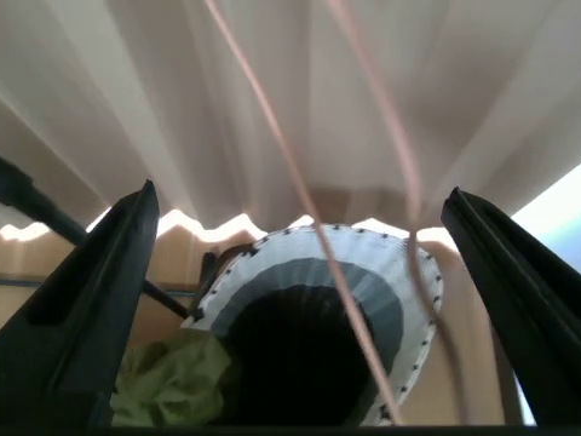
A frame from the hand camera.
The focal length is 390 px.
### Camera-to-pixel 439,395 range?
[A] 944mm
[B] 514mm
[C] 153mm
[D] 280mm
[A]

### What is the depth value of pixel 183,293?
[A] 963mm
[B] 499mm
[A]

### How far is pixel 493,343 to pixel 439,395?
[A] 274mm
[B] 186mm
[B]

